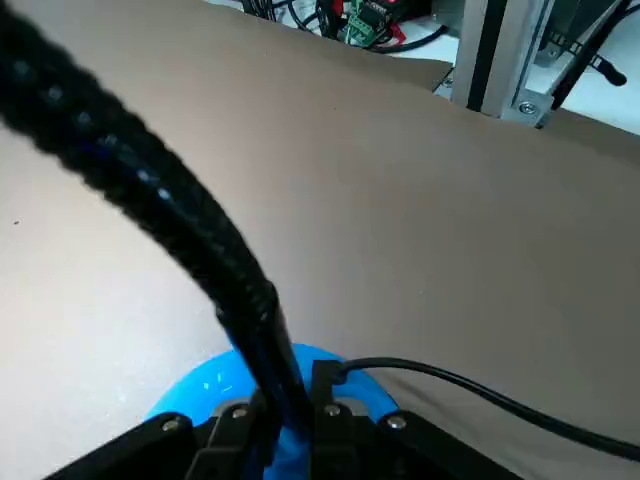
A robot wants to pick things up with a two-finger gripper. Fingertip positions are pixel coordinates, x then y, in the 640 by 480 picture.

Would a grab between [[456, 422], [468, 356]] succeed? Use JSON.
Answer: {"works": true}

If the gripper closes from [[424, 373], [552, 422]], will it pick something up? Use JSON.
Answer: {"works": false, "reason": "too_narrow"}

